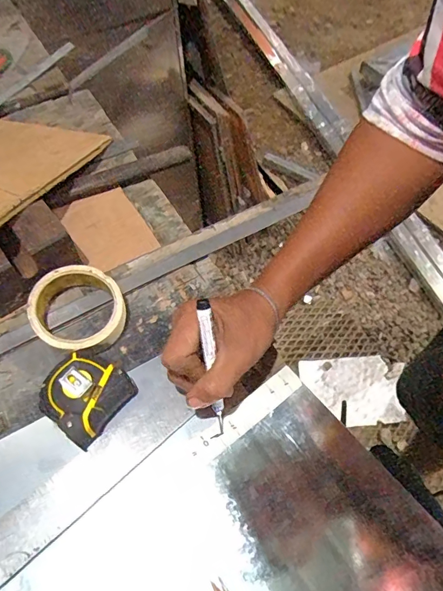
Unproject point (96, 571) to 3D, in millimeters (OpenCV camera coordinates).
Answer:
(-99, 221, 318)

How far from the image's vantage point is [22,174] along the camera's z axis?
1.629 feet

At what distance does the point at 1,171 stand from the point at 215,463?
16.21 inches

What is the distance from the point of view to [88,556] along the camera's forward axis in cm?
32.4

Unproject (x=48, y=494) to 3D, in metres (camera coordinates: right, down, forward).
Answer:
(-0.149, 0.171, 0.344)

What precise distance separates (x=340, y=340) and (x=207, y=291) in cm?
96.9

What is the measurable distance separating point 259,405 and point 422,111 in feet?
0.931

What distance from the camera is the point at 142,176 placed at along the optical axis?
0.570m

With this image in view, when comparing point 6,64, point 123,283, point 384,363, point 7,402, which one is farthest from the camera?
point 384,363

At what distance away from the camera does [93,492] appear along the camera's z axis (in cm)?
34.8

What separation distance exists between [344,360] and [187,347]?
1045mm

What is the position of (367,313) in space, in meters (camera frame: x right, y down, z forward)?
(0.469, 0.060, 1.386)

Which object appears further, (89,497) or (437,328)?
(437,328)

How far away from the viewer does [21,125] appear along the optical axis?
600mm

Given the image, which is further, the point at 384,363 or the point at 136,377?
the point at 384,363

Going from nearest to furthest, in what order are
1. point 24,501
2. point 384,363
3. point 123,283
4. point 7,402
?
point 24,501 → point 7,402 → point 123,283 → point 384,363

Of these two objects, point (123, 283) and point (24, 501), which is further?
point (123, 283)

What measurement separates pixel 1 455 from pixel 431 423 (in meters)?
0.722

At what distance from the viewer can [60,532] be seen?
32.9 centimetres

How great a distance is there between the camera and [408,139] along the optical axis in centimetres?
37.1

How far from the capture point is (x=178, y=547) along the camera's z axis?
327 mm

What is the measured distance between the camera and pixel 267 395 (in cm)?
39.6

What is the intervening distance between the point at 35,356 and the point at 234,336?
213 mm
